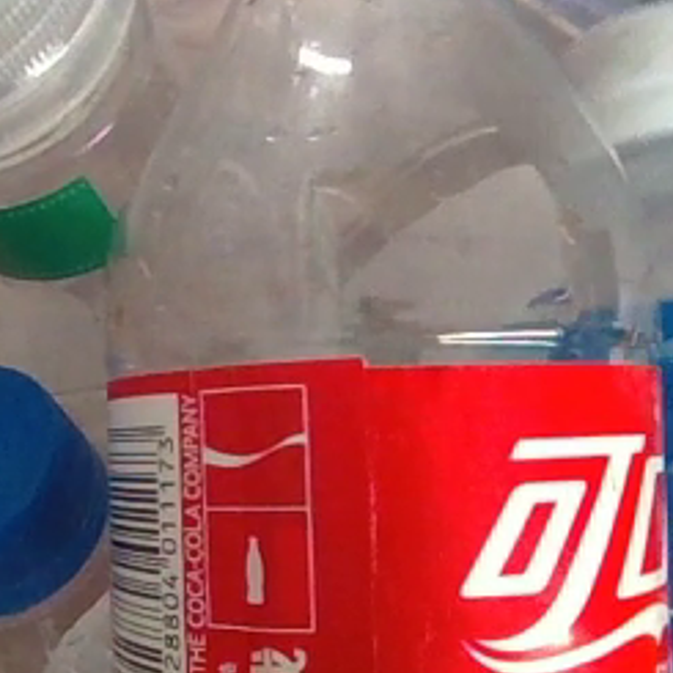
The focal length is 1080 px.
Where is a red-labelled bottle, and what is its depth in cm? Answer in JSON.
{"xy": [388, 534], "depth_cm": 9.3}
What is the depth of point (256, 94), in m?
0.106
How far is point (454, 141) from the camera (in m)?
0.102
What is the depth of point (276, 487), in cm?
9.6
